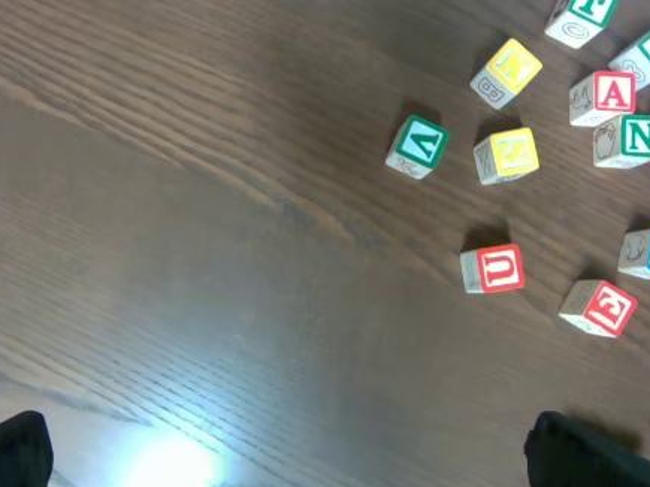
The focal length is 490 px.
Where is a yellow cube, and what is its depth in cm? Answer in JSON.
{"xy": [507, 153], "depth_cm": 33.4}
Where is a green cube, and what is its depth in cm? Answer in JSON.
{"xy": [416, 145], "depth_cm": 33.2}
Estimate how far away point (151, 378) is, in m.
0.352
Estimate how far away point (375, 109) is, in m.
0.364
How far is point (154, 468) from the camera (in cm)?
34.9
